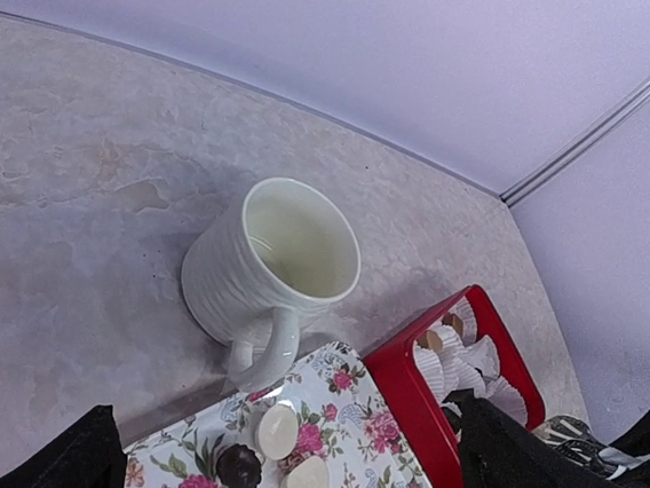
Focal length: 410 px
Could you work out how far sideways the hand has to go to line up with the white mug at 300,264?
-> right by 1.1 cm
Say whether the floral tray at 348,426 is left of the gripper.
A. No
B. Yes
-> A.
How far does the hand have to reach forward to get level with the white mug at 300,264?
A. 2.2 cm
B. 4.6 cm
C. 19.2 cm
D. 9.4 cm
-> C.
Looking down the gripper's axis, how far ahead of the tips is the floral tray at 348,426?
A. 12.6 cm
B. 1.3 cm
C. 2.7 cm
D. 5.9 cm
-> A.
